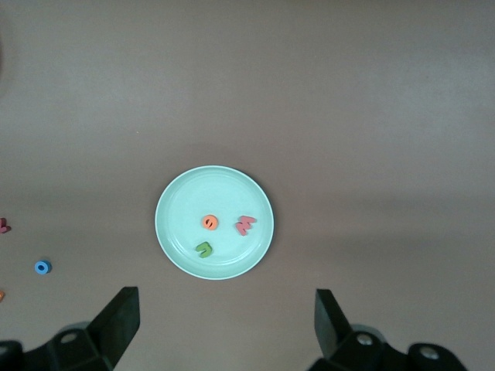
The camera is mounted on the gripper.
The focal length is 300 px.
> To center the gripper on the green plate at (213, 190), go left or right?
left
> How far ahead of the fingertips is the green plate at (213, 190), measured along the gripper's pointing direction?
about 34.6 cm
